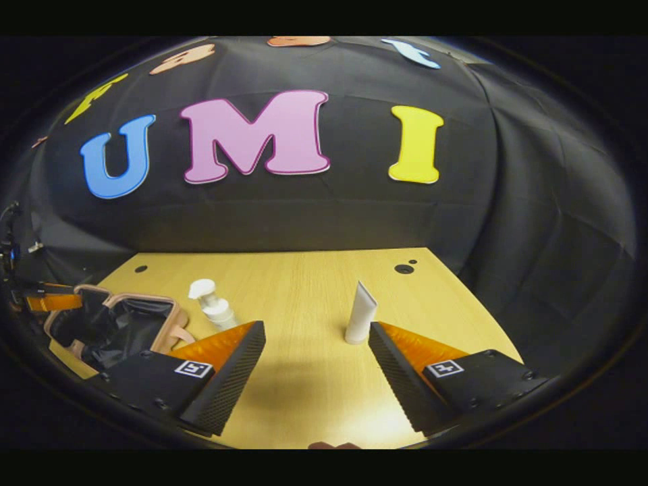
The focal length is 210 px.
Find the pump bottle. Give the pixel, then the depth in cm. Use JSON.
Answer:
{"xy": [210, 304], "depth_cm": 24.4}

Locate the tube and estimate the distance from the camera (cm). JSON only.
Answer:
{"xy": [360, 314], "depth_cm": 28.4}

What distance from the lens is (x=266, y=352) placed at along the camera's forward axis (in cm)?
29.3

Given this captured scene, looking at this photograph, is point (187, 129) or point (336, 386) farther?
point (187, 129)

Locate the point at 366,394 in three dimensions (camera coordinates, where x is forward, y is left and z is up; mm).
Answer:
(215, -70, -255)

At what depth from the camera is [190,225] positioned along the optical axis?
0.521 meters

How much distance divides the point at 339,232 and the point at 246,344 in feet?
1.694

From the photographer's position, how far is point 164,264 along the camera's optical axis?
1.754ft

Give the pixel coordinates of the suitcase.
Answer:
(113, 325)

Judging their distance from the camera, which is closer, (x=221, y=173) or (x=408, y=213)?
(x=221, y=173)

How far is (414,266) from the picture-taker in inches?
22.25

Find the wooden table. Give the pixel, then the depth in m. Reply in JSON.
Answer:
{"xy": [298, 283], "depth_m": 0.481}

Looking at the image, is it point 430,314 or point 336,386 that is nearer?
point 336,386

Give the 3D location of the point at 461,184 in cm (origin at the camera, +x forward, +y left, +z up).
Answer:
(51.0, -44.7, 22.6)

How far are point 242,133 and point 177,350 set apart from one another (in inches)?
19.00

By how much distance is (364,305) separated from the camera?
0.276 meters

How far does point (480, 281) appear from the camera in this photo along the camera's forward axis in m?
0.630

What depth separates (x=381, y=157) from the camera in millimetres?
459

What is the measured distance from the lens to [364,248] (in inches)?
25.40

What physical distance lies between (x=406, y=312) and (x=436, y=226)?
0.376 meters

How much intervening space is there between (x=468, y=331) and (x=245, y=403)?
460mm
